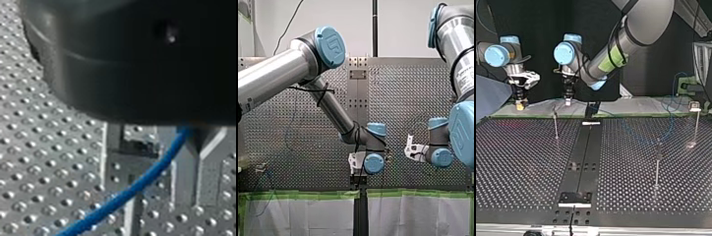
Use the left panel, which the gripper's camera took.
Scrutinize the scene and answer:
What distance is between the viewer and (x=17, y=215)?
0.36m

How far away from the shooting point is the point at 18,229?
351 mm

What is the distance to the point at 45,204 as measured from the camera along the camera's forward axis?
373 mm

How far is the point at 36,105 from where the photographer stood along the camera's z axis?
0.47m

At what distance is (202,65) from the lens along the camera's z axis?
81 millimetres

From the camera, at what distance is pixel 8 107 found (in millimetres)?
472

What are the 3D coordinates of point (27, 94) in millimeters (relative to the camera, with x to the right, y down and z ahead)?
(-78, -20, 488)

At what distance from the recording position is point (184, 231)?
1.176 feet

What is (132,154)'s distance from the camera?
224 millimetres

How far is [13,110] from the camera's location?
0.47 meters

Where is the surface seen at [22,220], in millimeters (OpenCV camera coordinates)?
(-62, 67, 359)
